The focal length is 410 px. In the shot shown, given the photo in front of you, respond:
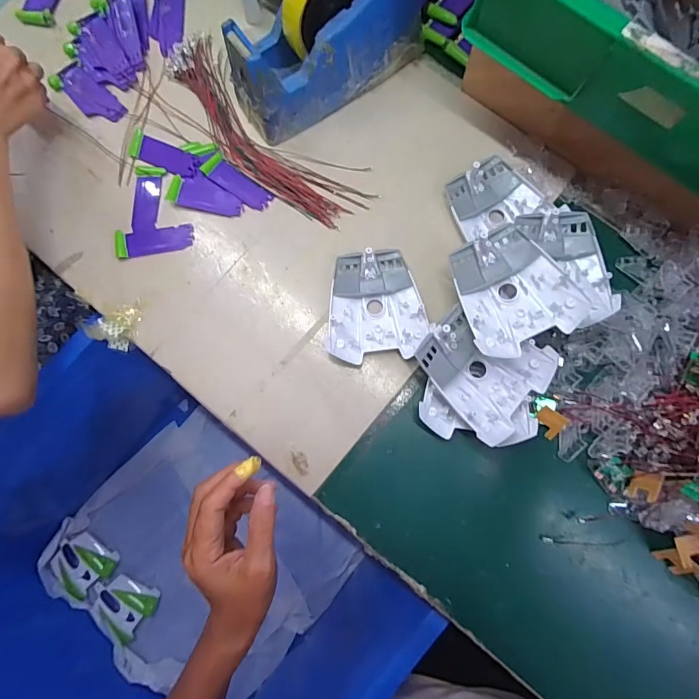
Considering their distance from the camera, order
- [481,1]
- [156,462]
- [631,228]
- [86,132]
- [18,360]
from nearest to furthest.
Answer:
[481,1]
[18,360]
[631,228]
[86,132]
[156,462]

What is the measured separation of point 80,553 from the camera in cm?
73.1

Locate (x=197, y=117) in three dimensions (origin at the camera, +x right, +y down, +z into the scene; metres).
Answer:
(-0.167, -0.255, 0.453)

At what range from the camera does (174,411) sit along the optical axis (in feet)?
2.524

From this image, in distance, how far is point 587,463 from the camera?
1.246 ft

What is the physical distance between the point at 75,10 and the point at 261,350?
46.6cm

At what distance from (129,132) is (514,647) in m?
0.636

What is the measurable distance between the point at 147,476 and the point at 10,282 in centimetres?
50.5

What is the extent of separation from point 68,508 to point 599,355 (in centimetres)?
86.2

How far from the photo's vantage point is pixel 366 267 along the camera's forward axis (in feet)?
1.361

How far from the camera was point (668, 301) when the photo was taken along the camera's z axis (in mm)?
386

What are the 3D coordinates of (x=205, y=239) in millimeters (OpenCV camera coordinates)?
(-151, -115, 432)

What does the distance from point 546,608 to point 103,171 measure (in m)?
0.617

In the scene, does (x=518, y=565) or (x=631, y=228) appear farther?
(x=631, y=228)

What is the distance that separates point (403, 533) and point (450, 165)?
375mm

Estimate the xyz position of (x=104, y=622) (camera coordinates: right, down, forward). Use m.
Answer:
(-0.423, 0.472, 0.713)

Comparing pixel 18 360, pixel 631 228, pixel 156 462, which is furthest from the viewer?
pixel 156 462

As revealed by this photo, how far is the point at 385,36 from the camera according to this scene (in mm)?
410

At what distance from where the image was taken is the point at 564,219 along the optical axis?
39.9cm

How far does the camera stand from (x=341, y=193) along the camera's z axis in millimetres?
439

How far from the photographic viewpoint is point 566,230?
0.400 m

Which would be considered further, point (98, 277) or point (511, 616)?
point (98, 277)

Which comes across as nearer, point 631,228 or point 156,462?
point 631,228
